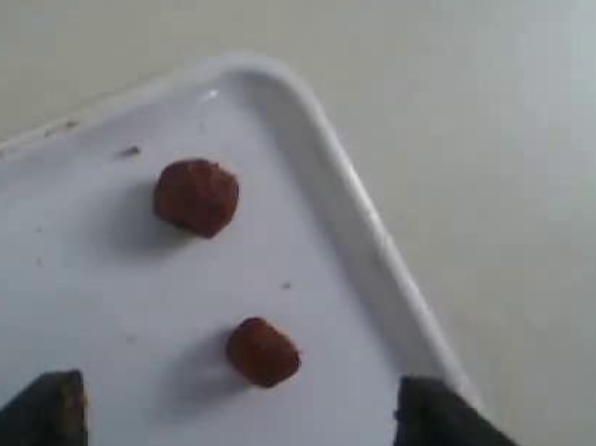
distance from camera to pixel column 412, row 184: 29 cm
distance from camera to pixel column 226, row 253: 26 cm
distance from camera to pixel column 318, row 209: 27 cm
